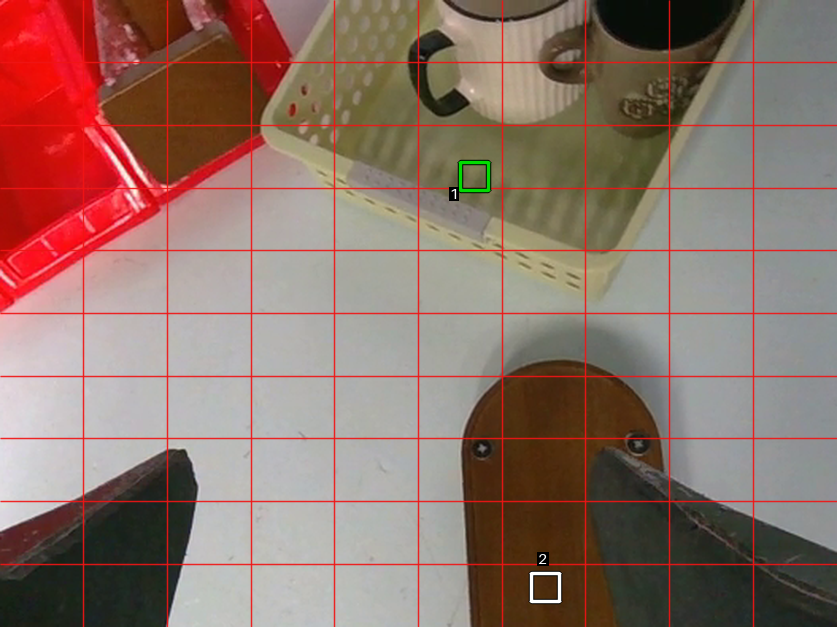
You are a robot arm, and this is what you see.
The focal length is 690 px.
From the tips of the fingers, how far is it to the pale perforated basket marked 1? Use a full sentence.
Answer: The gap from the gripper tips to the pale perforated basket marked 1 is around 31.6 cm.
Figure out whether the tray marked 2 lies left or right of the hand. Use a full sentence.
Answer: Relative to the end effector, the tray marked 2 falls on the right.
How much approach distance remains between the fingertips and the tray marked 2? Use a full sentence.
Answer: For the fingertips to be even with the tray marked 2, the arm must advance 5.4 cm.
